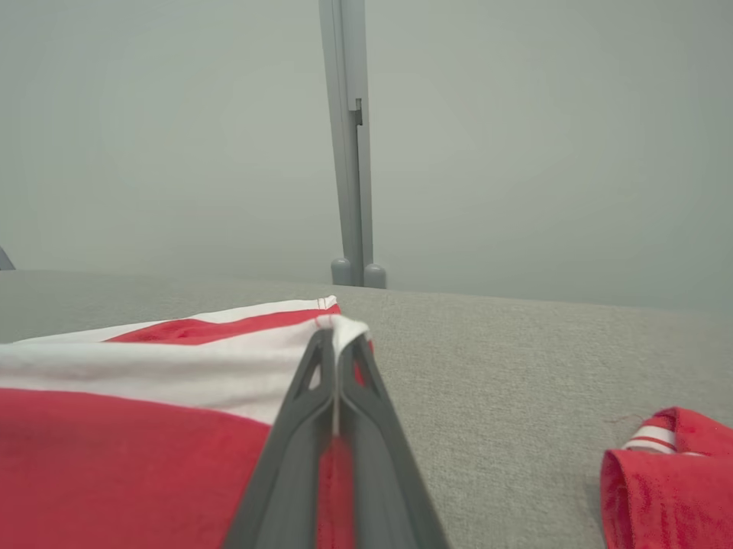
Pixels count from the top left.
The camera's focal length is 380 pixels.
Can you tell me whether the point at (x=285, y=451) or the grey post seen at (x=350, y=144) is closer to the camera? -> The point at (x=285, y=451)
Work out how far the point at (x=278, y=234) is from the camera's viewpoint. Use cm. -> 72.2 centimeters
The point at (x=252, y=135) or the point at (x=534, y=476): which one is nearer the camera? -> The point at (x=534, y=476)
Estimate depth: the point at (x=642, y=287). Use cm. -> 60.0 centimeters
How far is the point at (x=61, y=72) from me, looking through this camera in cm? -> 64.0 centimeters
